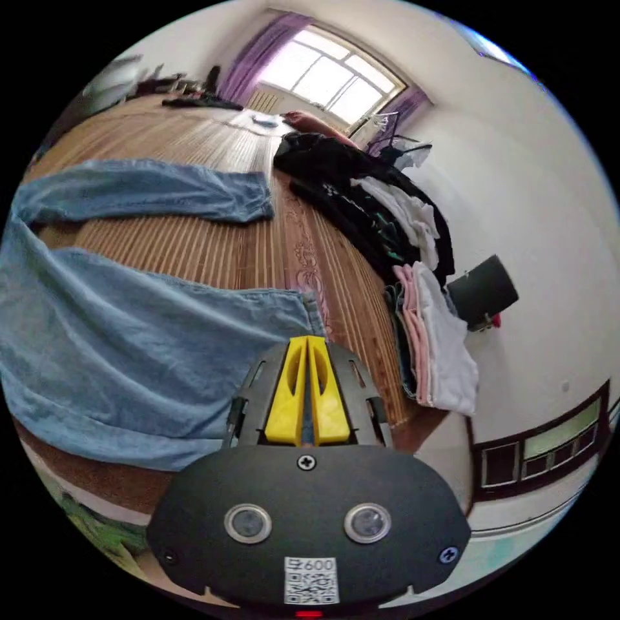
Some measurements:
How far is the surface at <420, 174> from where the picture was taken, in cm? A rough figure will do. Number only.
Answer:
216
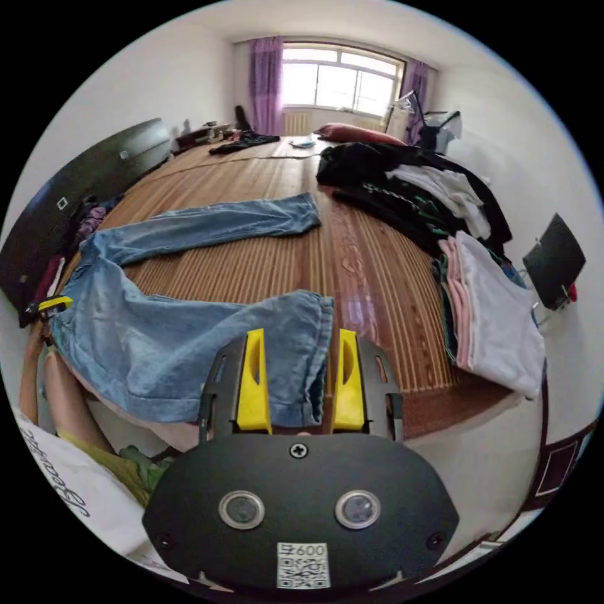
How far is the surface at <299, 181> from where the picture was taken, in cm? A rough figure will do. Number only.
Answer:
58
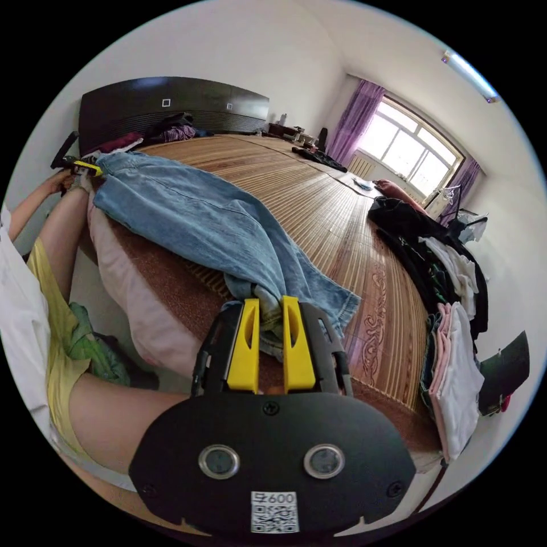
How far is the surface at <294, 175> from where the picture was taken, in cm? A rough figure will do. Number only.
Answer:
69
